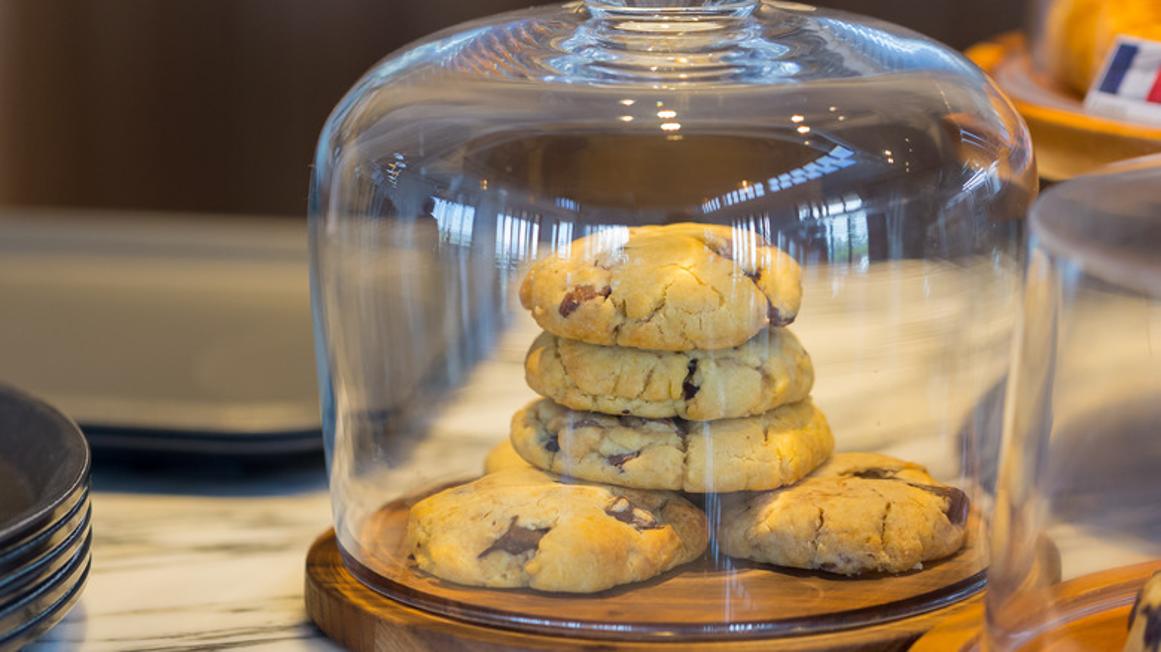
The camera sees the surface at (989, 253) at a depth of 23 in.
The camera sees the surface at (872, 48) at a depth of 23 in.
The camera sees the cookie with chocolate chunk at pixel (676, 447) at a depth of 21 in.
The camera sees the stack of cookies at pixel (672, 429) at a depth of 21 in.
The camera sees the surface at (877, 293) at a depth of 22 in.
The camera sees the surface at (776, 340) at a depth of 21 in.
